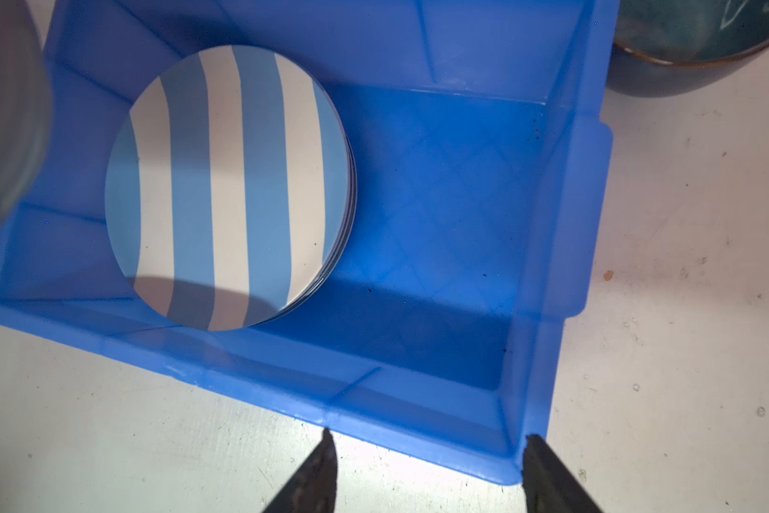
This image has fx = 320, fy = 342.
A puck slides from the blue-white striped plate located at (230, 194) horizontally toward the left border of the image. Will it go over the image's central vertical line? no
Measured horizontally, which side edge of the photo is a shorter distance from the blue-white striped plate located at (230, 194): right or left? left
